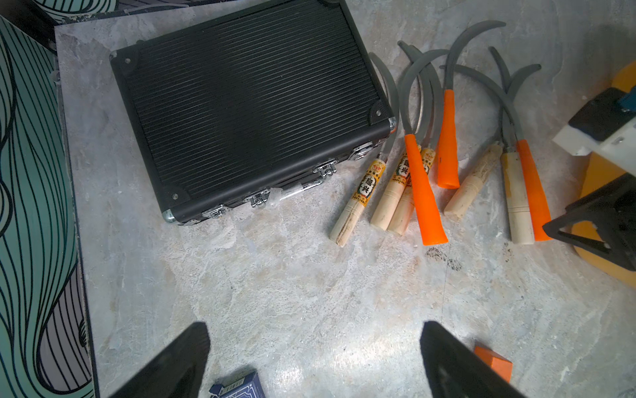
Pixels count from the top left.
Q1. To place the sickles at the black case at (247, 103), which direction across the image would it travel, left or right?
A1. Left.

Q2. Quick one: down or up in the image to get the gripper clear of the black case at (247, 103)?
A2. Down.

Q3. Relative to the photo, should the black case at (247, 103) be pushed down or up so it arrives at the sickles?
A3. Down.

